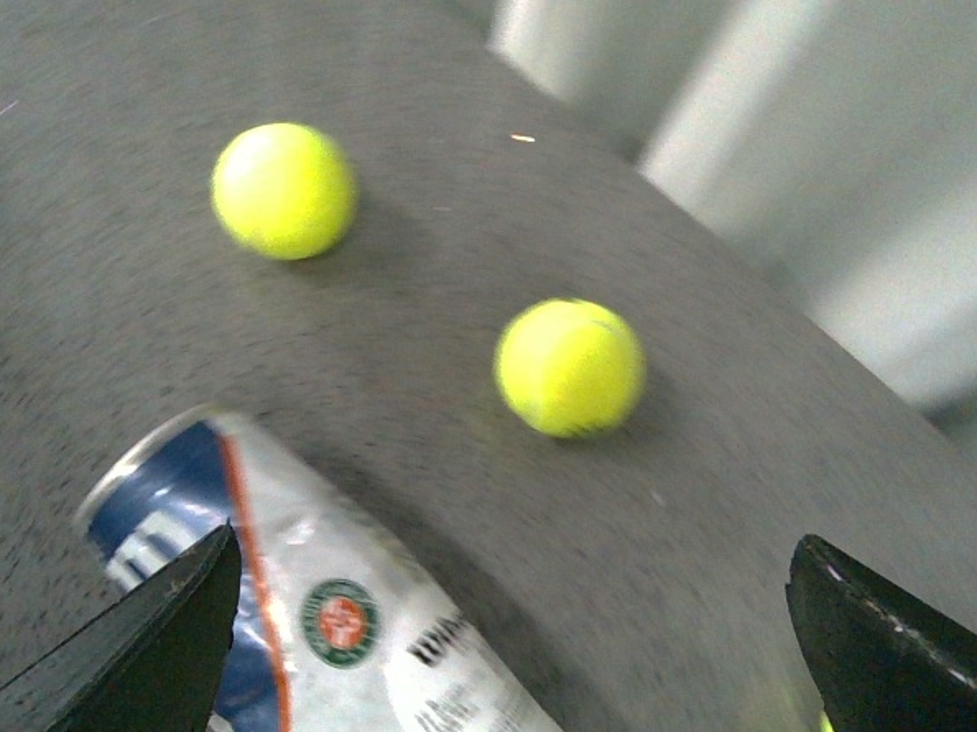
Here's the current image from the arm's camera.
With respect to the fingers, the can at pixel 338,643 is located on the left.
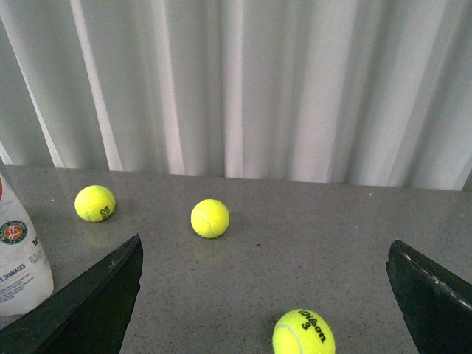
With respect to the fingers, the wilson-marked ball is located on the right.
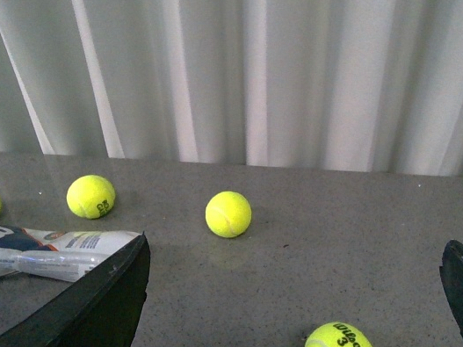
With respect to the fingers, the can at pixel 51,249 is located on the left.
